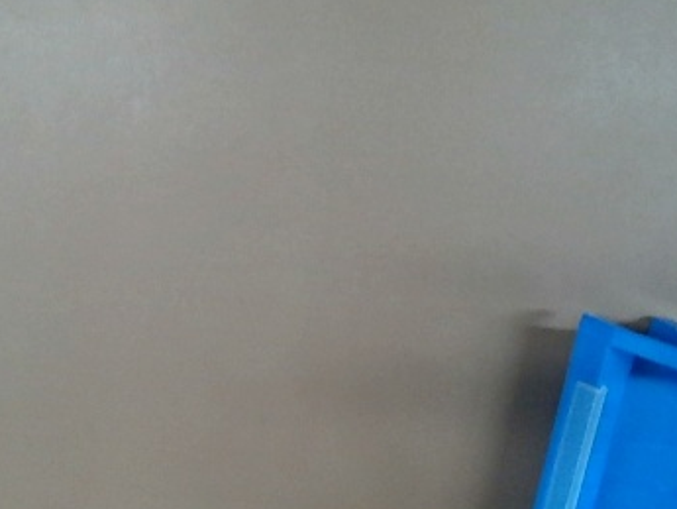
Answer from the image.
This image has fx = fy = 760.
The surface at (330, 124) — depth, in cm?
About 58.8 cm.

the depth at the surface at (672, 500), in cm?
Looks like 65.4 cm.

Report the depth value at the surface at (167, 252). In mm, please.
Close to 593 mm.

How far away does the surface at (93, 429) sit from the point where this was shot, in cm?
Depth: 61.0 cm.

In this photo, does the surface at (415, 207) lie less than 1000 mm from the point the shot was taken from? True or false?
true

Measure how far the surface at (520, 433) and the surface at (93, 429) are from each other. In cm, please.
I'd say 35.2 cm.

